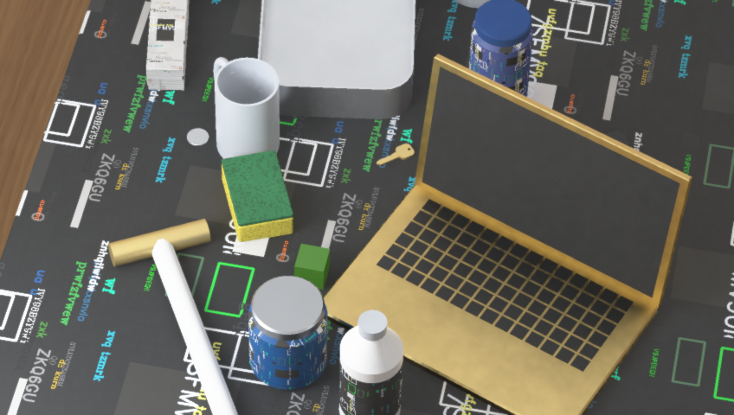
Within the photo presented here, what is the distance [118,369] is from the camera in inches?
123.31

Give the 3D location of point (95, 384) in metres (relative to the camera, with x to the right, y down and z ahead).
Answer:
(-0.290, 0.189, 3.119)

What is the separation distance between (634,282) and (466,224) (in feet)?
0.666

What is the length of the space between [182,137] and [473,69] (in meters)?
0.343

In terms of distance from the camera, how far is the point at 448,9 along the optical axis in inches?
136.51

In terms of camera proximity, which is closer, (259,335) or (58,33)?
(259,335)

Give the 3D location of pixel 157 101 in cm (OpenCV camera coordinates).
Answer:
(-24.2, -12.3, 336.9)

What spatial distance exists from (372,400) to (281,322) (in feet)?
0.412

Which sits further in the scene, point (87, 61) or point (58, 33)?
point (58, 33)

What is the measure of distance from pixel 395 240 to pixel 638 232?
278 mm

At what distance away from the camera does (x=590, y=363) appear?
10.281 ft

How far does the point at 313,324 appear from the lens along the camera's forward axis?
304.7 cm

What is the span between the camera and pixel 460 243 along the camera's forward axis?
323.1 cm

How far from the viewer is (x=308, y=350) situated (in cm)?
306.7

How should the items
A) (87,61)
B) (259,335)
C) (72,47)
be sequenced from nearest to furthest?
(259,335), (87,61), (72,47)

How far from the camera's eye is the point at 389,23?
3447 millimetres

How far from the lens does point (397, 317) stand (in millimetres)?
3167

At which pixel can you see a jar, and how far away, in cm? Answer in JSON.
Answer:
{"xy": [503, 43], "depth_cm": 324.2}
